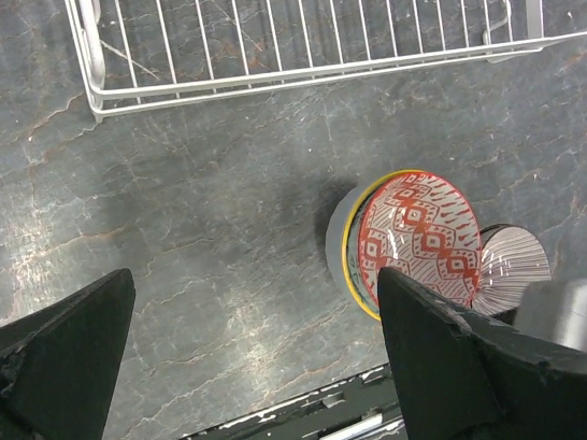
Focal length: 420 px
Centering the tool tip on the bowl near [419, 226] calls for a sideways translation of 14.0 centimeters right.
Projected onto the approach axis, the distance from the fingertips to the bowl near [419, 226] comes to 14.5 centimeters.
